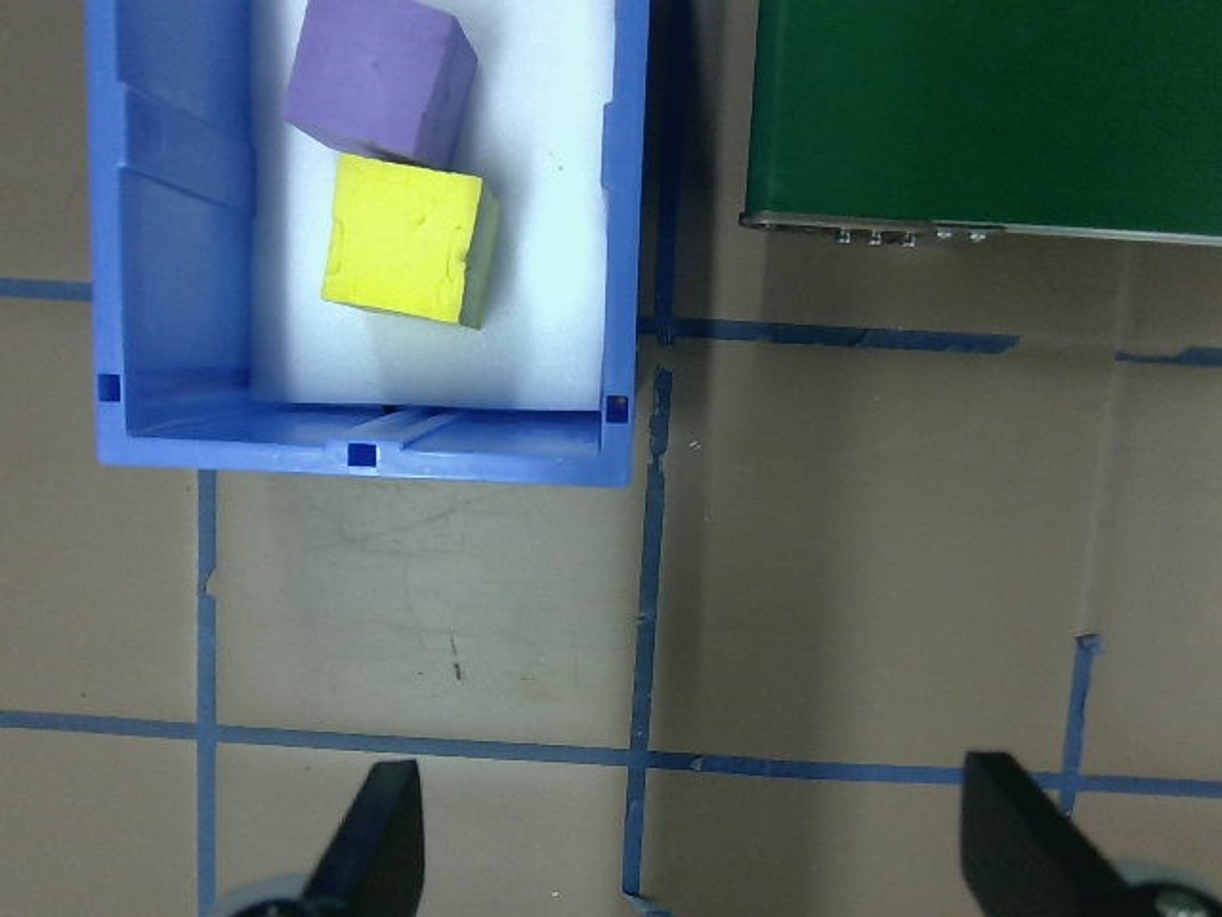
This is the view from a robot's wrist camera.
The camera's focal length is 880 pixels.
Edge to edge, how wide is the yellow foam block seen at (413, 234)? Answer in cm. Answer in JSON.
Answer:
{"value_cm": 6.8}
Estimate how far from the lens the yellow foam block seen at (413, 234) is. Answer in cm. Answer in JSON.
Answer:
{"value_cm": 36.7}
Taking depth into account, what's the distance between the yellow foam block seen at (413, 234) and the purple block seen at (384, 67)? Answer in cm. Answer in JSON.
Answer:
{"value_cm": 6.6}
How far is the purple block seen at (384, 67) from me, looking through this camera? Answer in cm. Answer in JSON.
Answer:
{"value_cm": 35.8}
